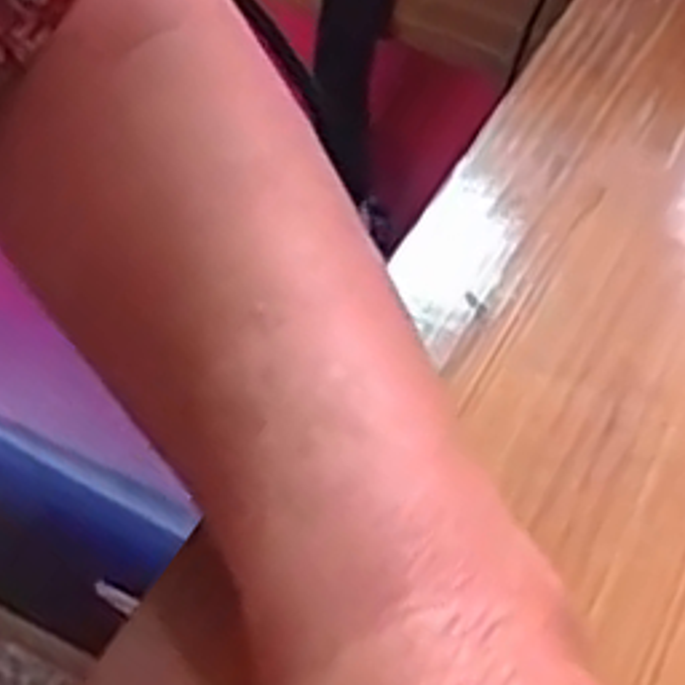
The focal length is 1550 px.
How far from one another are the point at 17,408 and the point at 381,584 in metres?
0.755

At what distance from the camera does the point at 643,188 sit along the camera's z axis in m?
0.403

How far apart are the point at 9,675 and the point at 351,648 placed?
3.188 feet

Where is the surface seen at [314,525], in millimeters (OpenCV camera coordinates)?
(-4, 27, 237)

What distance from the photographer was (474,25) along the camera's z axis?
571mm

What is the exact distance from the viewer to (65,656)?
3.760 feet

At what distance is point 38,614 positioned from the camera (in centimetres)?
114.0

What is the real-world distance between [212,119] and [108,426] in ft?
2.060

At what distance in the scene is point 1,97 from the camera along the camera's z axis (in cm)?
33.1

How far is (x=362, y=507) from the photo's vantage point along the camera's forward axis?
239mm

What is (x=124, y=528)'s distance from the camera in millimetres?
965

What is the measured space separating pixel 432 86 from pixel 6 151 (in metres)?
0.305

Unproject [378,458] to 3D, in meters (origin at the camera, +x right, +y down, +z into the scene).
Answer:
(0.006, 0.018, 0.247)

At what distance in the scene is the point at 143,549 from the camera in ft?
3.166

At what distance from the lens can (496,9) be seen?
21.94 inches

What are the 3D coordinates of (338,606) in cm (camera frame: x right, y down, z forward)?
(0.0, 3.7, 22.7)
